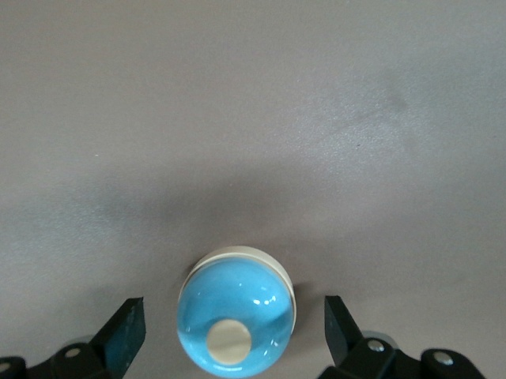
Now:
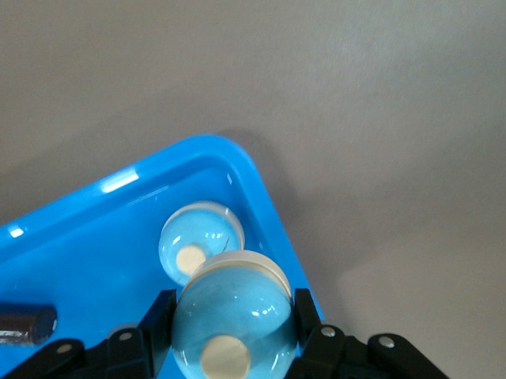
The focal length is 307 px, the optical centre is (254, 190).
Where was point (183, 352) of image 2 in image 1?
moved
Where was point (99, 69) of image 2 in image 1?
out of view
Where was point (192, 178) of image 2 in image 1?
out of view
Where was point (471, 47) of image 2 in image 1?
out of view
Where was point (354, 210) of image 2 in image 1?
out of view
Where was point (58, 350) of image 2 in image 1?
on the gripper
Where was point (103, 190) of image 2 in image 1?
out of view
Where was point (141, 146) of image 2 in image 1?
out of view
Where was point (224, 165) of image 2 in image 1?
out of view
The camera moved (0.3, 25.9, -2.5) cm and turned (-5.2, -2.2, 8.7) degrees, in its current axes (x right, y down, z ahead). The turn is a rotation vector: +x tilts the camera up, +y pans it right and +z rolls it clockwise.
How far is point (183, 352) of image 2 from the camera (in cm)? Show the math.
In image 1: it moved, so can't triangulate
Depth ≈ 12.5 cm
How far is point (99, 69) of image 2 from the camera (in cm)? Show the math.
In image 1: out of view, so can't triangulate
Depth ≈ 23.0 cm
